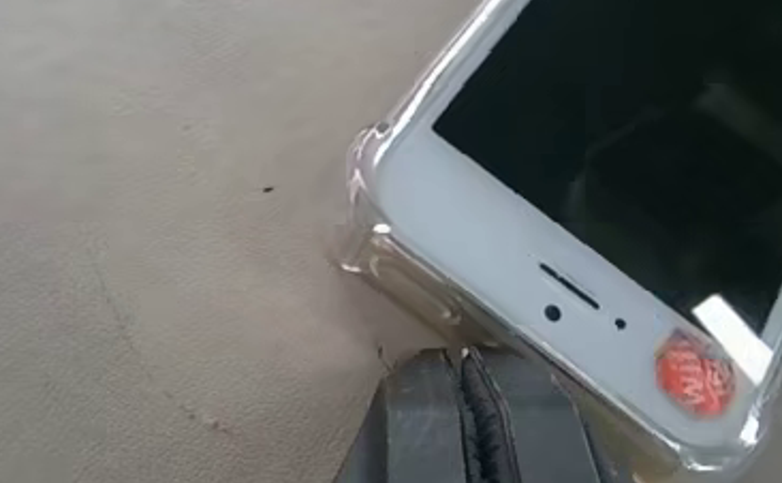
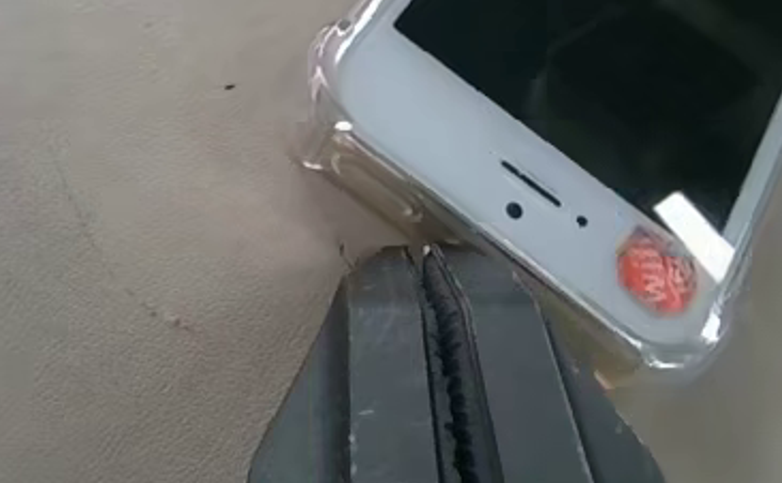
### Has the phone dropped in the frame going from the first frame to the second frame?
no

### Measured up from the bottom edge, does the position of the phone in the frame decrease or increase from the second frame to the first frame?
decrease

